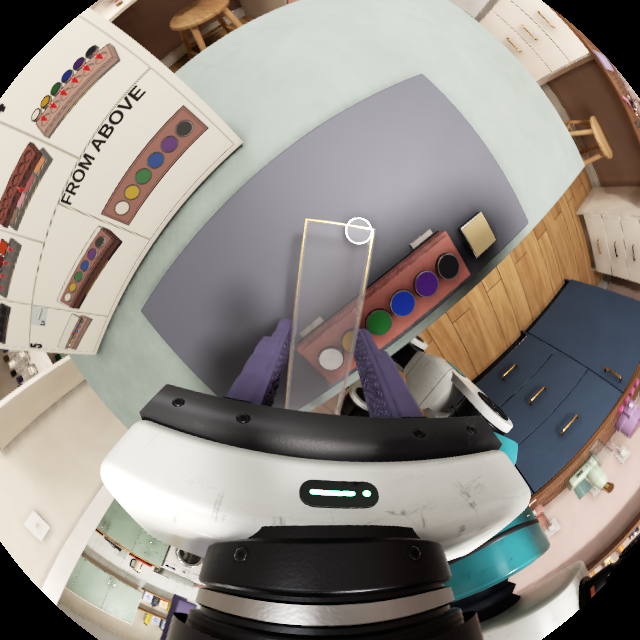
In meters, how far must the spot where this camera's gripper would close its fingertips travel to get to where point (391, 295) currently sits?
0.075

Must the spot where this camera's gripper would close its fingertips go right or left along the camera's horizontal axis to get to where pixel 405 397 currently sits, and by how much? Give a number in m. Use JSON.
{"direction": "right", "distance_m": 0.039}

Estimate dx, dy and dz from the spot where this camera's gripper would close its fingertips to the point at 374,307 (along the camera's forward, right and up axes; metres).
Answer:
(0.011, 0.049, 0.027)

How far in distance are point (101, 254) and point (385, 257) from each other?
32.8 centimetres

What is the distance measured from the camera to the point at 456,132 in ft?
0.585

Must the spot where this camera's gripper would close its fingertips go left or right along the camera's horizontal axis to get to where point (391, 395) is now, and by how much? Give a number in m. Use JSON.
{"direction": "right", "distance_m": 0.032}

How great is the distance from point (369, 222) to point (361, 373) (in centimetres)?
14.8

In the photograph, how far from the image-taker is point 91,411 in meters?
0.637

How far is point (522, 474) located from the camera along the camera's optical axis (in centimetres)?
55.4

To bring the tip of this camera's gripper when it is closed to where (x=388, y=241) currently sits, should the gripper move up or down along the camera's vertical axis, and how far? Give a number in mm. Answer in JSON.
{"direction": "up", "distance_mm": 95}

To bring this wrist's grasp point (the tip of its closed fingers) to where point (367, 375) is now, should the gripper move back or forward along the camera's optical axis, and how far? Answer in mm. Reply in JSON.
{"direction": "back", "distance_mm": 61}

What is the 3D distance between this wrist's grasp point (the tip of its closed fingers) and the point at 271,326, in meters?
0.072

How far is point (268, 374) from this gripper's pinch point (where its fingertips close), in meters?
0.099

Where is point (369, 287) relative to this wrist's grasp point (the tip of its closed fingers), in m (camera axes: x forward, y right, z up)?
(0.023, 0.047, 0.047)

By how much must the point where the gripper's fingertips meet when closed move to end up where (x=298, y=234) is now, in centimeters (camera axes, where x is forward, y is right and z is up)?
(1.5, -2.5, 10.0)

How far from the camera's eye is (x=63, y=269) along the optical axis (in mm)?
150

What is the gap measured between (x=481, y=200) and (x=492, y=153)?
0.089m

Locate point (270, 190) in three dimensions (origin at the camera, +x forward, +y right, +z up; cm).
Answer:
(20.8, -5.0, 13.1)

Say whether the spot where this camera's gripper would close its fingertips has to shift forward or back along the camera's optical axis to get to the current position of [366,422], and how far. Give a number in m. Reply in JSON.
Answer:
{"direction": "back", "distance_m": 0.135}

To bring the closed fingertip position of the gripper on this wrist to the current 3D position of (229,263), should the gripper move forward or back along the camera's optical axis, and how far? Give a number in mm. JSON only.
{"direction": "forward", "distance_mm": 24}
